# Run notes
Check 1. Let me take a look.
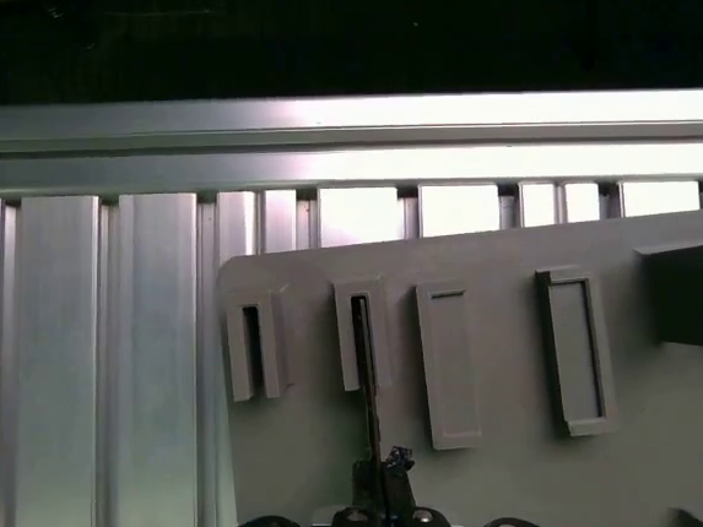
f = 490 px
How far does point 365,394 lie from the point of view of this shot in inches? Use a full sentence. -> From the viewpoint of this photo, point 365,394 is 6 inches away.
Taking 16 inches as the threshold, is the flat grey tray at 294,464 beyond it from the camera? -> no
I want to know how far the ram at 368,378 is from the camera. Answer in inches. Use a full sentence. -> The range from the camera to the ram at 368,378 is 6 inches.
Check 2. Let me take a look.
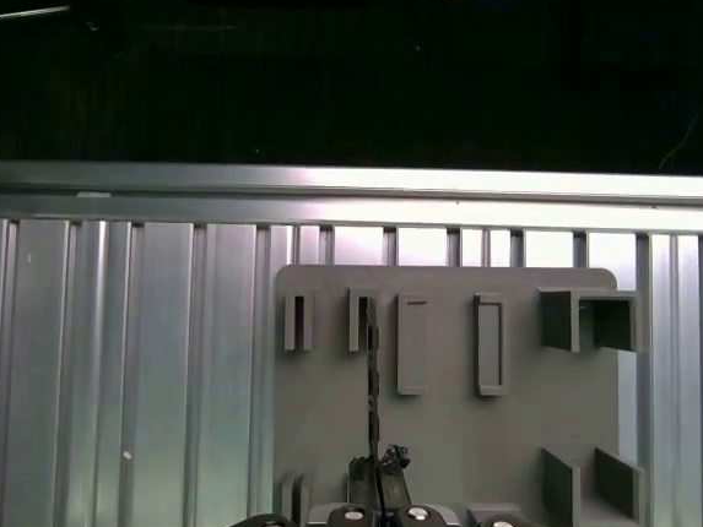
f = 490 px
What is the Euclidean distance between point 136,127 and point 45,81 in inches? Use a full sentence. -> The actual distance between point 136,127 and point 45,81 is close to 9 inches.
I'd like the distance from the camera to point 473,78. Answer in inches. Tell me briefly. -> From the lens, point 473,78 is about 44 inches away.
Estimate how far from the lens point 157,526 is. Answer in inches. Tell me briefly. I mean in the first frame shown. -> The distance between the lens and point 157,526 is 7 inches.
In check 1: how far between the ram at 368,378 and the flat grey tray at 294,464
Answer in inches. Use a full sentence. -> distance from the ram at 368,378 to the flat grey tray at 294,464 is roughly 2 inches
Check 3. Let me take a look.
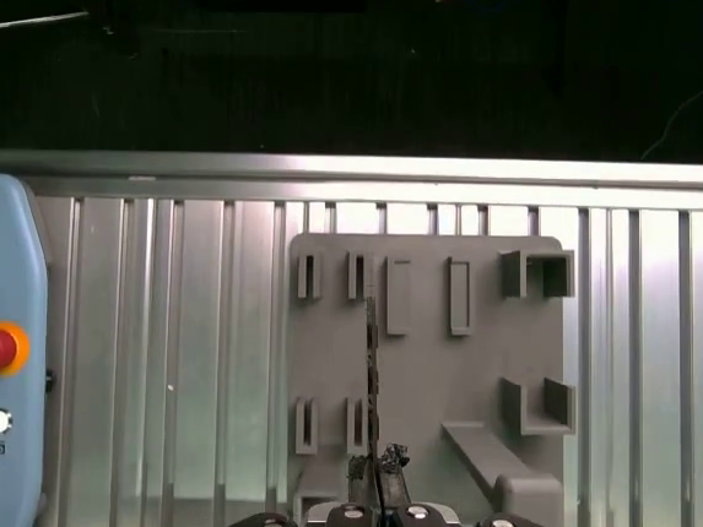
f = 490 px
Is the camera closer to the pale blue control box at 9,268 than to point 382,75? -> yes
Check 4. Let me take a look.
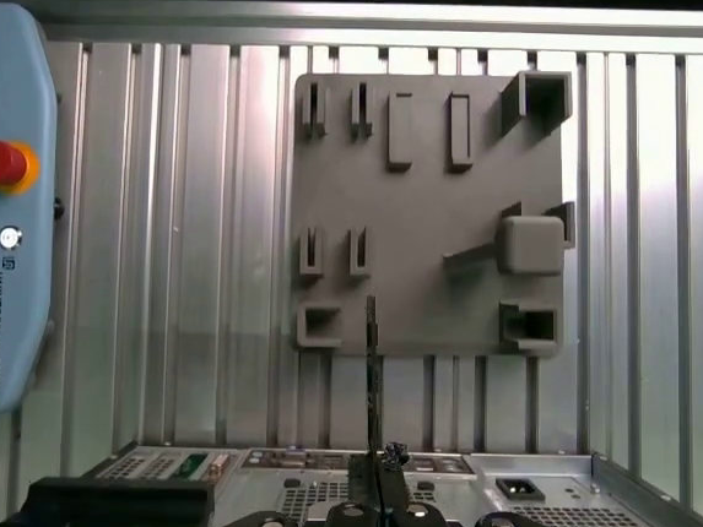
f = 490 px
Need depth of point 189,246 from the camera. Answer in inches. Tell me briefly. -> Point 189,246 has a depth from the camera of 15 inches.
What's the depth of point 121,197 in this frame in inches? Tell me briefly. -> The range from the camera to point 121,197 is 15 inches.
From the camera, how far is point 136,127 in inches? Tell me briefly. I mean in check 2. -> The range from the camera to point 136,127 is 43 inches.
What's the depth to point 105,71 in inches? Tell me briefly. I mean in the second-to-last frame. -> The distance between the lens and point 105,71 is 46 inches.
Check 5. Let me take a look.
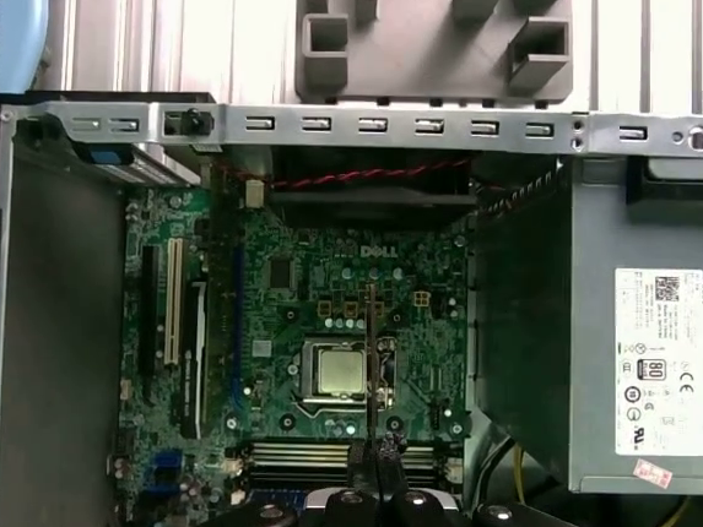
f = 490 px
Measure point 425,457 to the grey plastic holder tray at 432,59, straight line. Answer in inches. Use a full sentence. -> Point 425,457 and the grey plastic holder tray at 432,59 are 11 inches apart.
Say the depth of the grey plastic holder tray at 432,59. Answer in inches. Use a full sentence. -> The grey plastic holder tray at 432,59 sits 14 inches from the camera.
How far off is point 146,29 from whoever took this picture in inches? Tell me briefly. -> In camera coordinates, point 146,29 has a depth of 14 inches.
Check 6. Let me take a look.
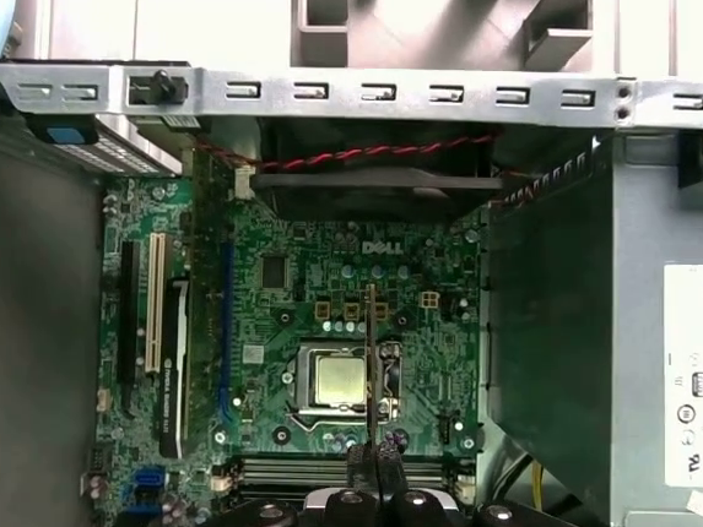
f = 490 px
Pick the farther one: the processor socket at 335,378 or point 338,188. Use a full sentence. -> When the processor socket at 335,378 and point 338,188 are compared by camera distance, the farther is the processor socket at 335,378.
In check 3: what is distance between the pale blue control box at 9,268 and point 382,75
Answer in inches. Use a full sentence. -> The pale blue control box at 9,268 and point 382,75 sit about 40 inches from each other.
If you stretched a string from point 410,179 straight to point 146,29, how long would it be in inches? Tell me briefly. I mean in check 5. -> The estimated distance from point 146,29 to point 410,179 is 11 inches.
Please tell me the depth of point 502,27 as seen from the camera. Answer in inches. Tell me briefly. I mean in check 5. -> The distance from the camera to point 502,27 is 14 inches.
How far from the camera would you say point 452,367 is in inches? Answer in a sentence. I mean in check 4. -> The distance from the camera to point 452,367 comes out to 15 inches.
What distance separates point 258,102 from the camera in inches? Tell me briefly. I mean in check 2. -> Point 258,102 lies at roughly 43 inches from the camera.
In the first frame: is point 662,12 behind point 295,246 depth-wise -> yes
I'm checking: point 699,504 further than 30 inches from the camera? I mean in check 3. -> no
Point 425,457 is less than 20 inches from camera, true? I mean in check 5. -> yes
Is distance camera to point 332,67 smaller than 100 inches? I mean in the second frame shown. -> yes
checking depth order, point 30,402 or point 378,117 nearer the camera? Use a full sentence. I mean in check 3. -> Between point 30,402 and point 378,117, the one more in the foreground is point 30,402.
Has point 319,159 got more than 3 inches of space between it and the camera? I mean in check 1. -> yes
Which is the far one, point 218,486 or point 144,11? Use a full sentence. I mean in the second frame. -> Of point 218,486 and point 144,11, the camera is farther from point 144,11.
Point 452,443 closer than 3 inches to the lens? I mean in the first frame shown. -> no
